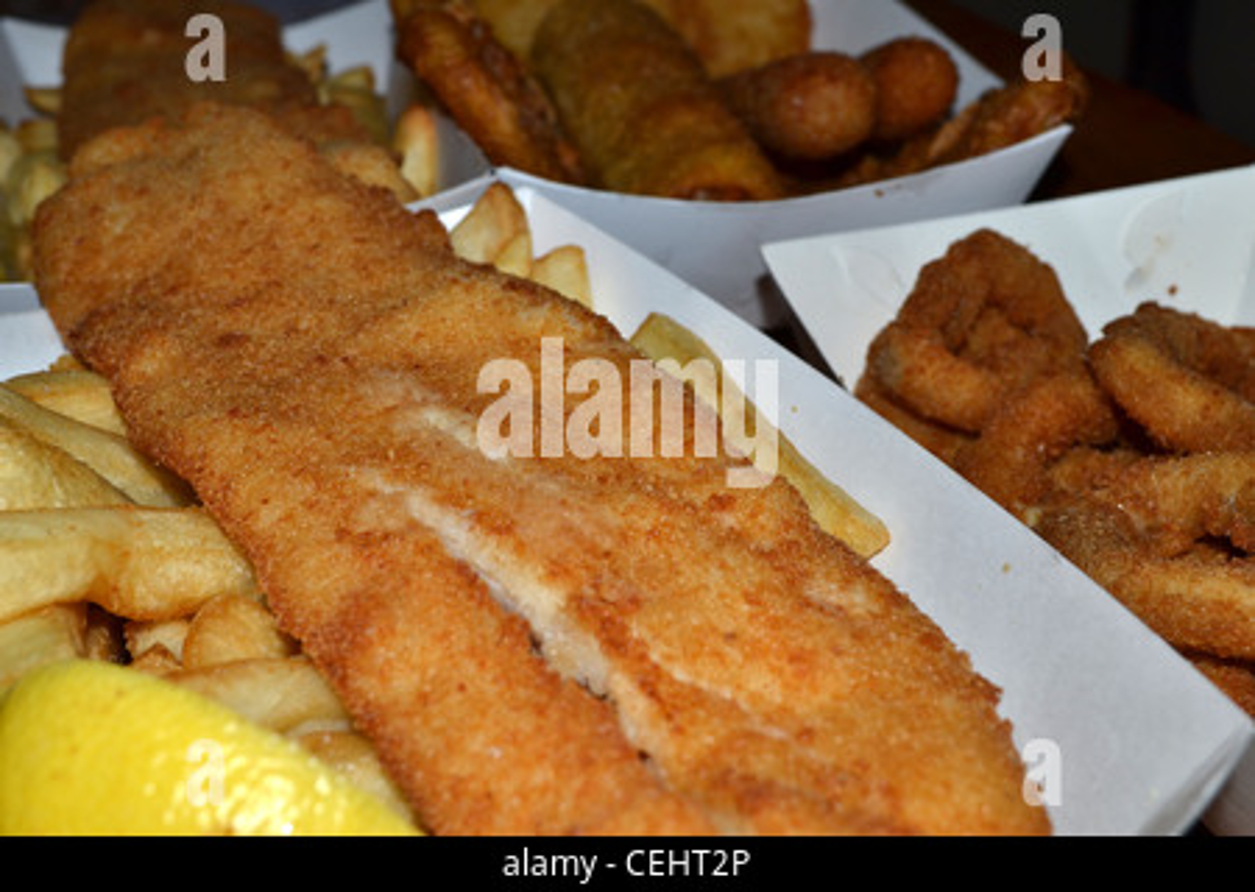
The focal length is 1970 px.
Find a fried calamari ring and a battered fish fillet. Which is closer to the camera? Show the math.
Fried calamari ring: pixel (963, 313), depth ≈ 40.7 cm
Battered fish fillet: pixel (497, 550), depth ≈ 30.7 cm
Compare the depths: 30.7 < 40.7
Closer to the camera: battered fish fillet
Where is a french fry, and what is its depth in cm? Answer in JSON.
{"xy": [785, 458], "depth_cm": 34.6}
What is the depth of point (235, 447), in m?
0.33
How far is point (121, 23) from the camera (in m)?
0.54
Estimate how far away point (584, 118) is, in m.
0.50
